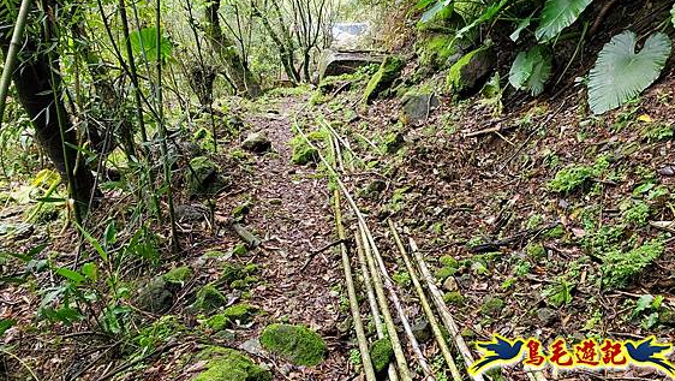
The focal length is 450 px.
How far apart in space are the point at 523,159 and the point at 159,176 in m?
2.48

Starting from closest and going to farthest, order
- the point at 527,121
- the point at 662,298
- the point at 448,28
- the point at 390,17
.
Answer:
1. the point at 662,298
2. the point at 527,121
3. the point at 448,28
4. the point at 390,17

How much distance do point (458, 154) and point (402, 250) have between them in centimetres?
115

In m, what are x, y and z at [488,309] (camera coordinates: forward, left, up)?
(2.08, -0.69, -0.55)

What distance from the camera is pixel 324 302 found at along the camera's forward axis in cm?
245

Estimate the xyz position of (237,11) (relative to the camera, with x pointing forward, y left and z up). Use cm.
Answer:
(991, 218, 390)

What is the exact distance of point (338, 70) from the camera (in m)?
7.98

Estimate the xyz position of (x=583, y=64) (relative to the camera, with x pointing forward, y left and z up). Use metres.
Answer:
(3.16, -1.71, 0.88)

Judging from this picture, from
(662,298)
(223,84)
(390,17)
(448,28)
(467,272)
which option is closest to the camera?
(662,298)

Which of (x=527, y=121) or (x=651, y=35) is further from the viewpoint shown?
(x=527, y=121)

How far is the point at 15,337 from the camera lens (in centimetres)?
232

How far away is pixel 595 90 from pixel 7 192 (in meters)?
5.34

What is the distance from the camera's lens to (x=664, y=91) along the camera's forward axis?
8.29 ft

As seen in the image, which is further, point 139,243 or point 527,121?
point 527,121

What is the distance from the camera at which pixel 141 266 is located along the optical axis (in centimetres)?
283

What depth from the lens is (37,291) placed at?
8.71 feet

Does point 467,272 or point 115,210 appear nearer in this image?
point 467,272

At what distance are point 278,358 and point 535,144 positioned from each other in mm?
2112

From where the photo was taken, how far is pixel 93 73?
2.77 meters

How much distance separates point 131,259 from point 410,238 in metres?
1.76

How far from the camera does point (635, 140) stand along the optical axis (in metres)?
2.40

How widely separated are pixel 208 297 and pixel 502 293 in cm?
149

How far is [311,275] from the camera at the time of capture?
272 centimetres
